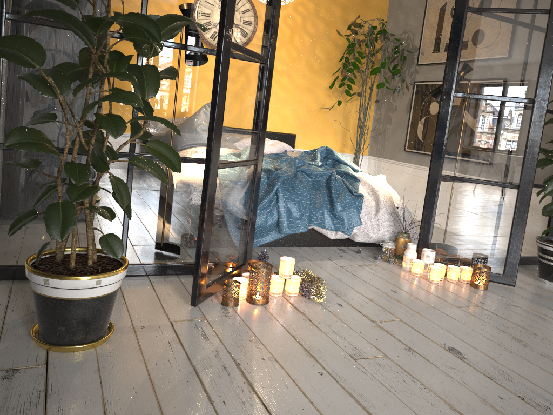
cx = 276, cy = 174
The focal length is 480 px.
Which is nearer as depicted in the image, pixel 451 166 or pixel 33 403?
pixel 33 403

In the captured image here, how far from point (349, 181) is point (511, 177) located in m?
1.15

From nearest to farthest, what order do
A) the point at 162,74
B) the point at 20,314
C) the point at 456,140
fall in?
the point at 20,314, the point at 162,74, the point at 456,140

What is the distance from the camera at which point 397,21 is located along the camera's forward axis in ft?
19.3

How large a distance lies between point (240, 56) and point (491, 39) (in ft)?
5.90

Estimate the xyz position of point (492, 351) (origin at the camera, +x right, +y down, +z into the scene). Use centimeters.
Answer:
(96, 78, 212)

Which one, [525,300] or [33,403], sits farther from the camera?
[525,300]

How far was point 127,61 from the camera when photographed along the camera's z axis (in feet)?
5.97

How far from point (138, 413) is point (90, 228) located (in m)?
0.70

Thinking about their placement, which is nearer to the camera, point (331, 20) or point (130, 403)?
point (130, 403)

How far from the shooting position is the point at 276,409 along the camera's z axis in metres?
1.50

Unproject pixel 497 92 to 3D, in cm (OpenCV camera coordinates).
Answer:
(143, -54, 310)

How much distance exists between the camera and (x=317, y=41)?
5.70m

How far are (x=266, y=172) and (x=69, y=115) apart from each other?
4.83 feet

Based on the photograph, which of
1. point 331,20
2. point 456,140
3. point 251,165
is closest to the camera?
point 251,165

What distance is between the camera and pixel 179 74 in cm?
246

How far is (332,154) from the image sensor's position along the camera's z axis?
4.00 meters

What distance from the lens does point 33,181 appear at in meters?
2.26

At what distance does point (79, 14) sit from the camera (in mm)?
2235

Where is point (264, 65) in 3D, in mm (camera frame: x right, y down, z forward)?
(-65, -587, 2560)

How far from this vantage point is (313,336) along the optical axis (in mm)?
2062

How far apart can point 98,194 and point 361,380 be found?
1509 millimetres

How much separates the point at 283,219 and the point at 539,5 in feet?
6.91
